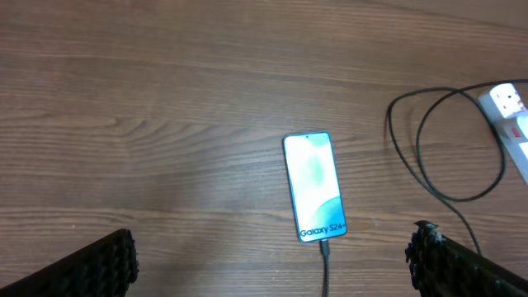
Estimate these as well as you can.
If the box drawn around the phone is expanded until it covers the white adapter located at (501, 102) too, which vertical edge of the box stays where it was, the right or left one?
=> Left.
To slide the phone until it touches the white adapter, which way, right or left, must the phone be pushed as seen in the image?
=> Right.
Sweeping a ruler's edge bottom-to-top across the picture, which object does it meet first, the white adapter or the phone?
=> The phone.
